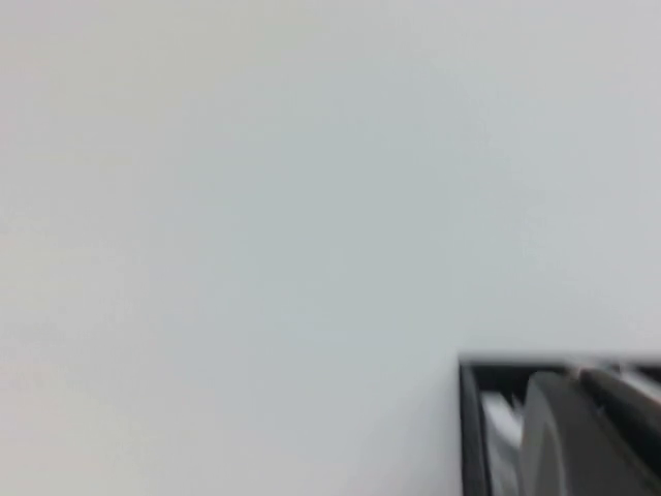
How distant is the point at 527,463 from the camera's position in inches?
4.43

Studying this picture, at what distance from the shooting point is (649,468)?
0.080 metres

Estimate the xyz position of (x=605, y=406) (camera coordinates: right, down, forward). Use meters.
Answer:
(0.042, 0.023, 0.095)

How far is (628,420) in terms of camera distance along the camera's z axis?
0.299 feet

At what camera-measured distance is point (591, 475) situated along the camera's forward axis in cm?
7.7

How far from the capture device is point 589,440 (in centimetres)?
8.5

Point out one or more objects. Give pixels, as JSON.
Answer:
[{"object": "stand", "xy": [474, 433]}]

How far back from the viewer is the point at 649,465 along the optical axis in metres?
0.082

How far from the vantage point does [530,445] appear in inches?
4.34

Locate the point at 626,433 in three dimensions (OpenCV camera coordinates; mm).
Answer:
(42, 25, 89)

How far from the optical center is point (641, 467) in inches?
3.12
